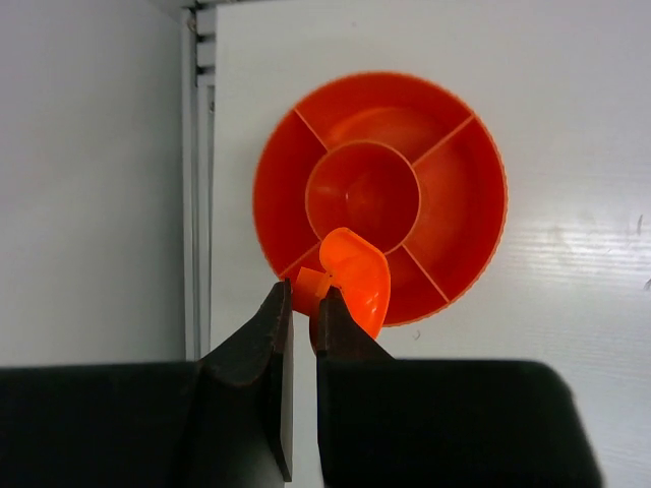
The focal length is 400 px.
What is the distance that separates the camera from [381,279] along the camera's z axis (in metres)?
0.154

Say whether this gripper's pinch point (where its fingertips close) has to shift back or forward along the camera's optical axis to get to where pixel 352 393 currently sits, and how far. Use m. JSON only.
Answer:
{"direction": "back", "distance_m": 0.112}

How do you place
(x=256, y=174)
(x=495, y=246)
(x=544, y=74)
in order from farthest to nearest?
(x=544, y=74), (x=256, y=174), (x=495, y=246)

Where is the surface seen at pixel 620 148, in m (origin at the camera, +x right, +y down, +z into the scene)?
(0.203, -0.066, 0.274)

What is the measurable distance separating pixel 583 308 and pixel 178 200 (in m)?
0.412

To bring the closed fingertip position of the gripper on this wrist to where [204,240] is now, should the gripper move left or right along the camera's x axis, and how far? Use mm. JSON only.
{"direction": "left", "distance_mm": 115}

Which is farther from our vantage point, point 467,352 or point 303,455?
point 303,455

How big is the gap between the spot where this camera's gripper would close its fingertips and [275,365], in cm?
6.2

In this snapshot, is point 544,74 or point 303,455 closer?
point 544,74

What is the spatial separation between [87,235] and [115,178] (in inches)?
2.43

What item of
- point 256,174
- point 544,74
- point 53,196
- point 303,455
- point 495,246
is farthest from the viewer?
point 303,455

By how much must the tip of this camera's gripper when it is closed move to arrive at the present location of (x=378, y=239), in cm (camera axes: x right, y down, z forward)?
(4.3, -2.2, 14.0)

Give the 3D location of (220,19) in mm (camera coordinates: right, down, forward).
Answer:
(-96, -198, 349)

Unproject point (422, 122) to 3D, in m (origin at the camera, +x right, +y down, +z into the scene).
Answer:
(0.067, -0.088, 0.287)

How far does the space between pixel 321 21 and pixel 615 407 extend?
0.371 meters

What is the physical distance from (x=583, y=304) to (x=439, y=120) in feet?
0.557

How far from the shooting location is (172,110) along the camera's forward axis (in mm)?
446

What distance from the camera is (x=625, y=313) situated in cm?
28.0

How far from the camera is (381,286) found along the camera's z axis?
0.153 metres

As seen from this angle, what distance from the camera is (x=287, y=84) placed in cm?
33.7

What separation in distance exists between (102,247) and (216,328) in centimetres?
13.0

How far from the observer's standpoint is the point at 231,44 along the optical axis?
1.142 feet

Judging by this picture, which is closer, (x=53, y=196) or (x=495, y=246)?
(x=495, y=246)

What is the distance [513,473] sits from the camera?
1.12 inches

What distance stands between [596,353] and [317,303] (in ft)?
0.834

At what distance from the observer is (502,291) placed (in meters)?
0.301

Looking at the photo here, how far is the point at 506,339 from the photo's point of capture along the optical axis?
0.303 metres
